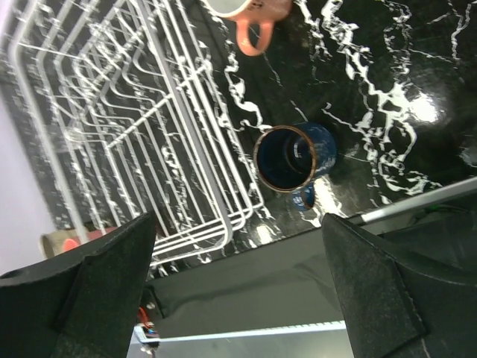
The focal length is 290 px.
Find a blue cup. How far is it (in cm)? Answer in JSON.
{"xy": [294, 154], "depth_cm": 33.3}
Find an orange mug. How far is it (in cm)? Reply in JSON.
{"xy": [247, 13], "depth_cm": 26.5}
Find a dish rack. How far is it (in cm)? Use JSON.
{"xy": [127, 106], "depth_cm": 51.2}
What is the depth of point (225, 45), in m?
0.375
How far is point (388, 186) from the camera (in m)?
0.301
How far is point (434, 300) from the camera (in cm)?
6.3
